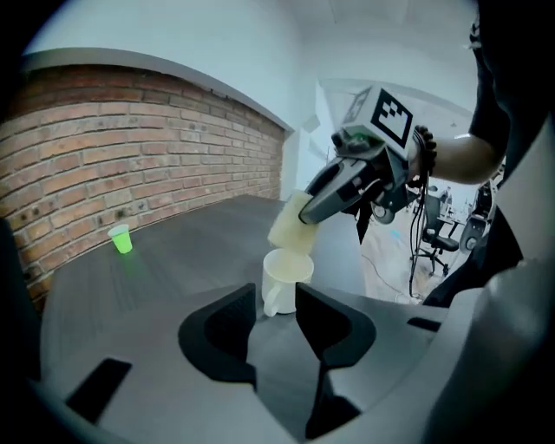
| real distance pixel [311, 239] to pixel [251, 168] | 105.1 centimetres |
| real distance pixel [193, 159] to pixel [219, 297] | 79.1 centimetres |
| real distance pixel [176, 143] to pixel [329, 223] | 85.9 centimetres |
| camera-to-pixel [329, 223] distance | 62.2 centimetres |
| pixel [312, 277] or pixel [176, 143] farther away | pixel [176, 143] |
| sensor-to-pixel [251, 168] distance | 108.1 centimetres |
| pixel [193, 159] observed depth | 61.0 centimetres |
